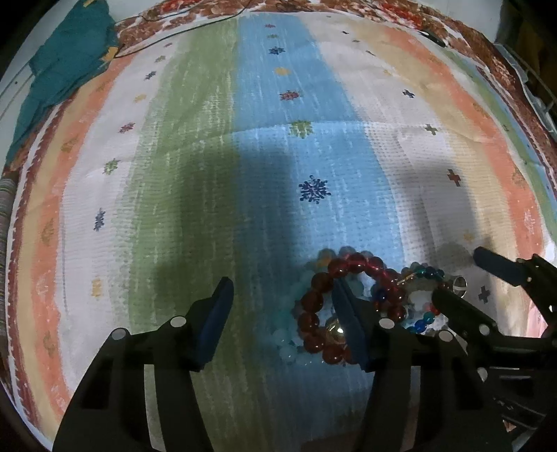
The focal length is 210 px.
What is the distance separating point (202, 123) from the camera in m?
0.174

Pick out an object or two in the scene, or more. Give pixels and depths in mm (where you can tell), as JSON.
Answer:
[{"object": "striped woven cloth", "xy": [209, 174], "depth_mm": 156}, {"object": "dark red round-bead bracelet", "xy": [312, 301]}]

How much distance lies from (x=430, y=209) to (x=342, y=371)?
0.464 ft

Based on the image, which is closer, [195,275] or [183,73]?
[195,275]

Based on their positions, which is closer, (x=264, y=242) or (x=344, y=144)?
(x=264, y=242)

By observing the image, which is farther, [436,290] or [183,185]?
[183,185]

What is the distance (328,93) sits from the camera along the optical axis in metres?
0.186

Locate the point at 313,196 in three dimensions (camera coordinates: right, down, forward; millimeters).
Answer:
(23, -24, 151)

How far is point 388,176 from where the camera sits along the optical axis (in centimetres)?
15.4

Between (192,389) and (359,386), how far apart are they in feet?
0.401

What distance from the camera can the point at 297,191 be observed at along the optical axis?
153mm

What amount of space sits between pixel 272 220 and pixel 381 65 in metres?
0.277

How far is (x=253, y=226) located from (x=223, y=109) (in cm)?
12.6

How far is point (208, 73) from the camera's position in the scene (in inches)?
7.96

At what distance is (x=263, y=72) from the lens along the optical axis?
0.200 meters

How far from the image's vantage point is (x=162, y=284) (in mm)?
128

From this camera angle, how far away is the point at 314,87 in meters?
0.189

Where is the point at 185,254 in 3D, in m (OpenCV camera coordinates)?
(-0.067, 0.017, 0.136)
